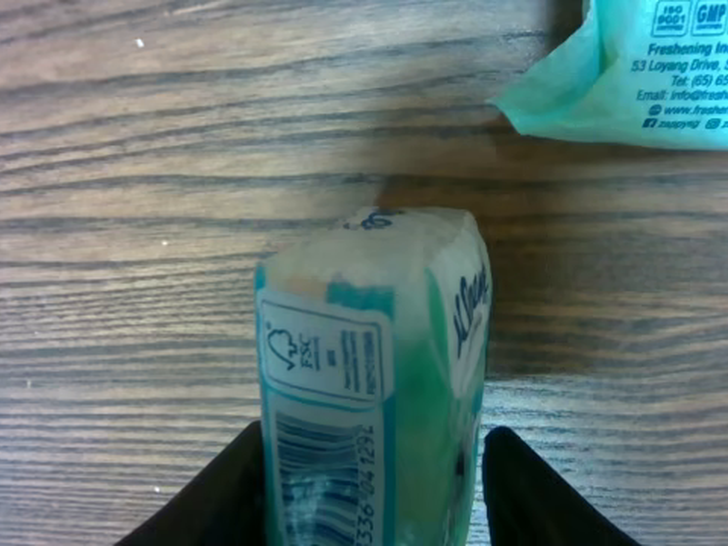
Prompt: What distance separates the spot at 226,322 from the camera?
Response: Maybe 122 millimetres.

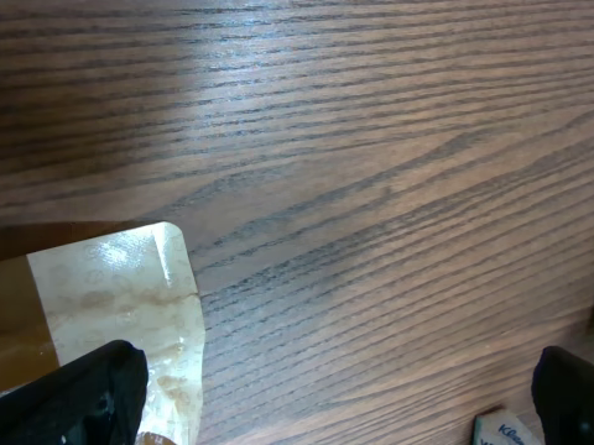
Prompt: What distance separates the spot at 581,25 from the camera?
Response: Maybe 164 millimetres.

